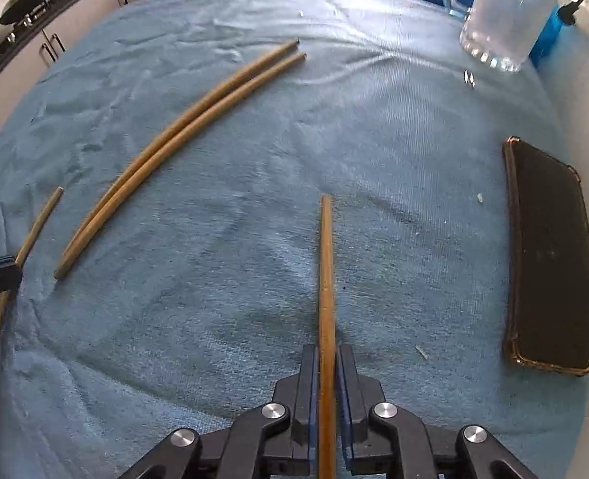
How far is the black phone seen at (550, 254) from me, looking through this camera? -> 12.5 cm.
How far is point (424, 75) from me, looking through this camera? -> 19.6 cm.
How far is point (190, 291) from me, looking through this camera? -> 13.5 cm.
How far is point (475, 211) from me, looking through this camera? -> 14.6 cm.
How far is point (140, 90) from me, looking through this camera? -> 20.4 cm.
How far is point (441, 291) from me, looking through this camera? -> 12.9 cm.
